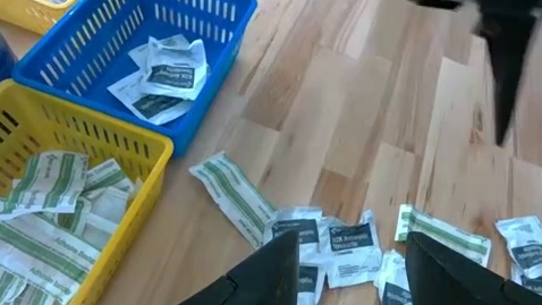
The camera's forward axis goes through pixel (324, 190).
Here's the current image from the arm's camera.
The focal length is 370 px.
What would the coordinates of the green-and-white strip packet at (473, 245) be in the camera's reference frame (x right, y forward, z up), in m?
(0.129, 0.315, -0.048)
